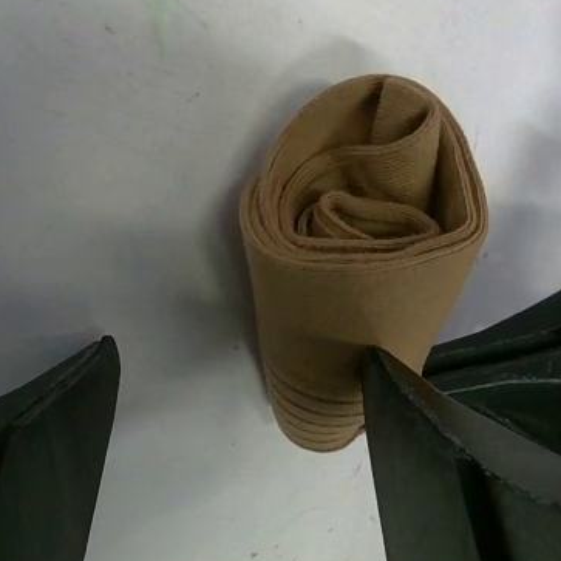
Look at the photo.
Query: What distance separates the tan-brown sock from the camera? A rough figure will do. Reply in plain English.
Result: The camera is 15 centimeters from the tan-brown sock.
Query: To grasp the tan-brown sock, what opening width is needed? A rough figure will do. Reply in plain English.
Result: Somewhere near 6 centimeters.
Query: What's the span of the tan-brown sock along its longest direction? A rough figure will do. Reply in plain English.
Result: It comes to about 9 centimeters.
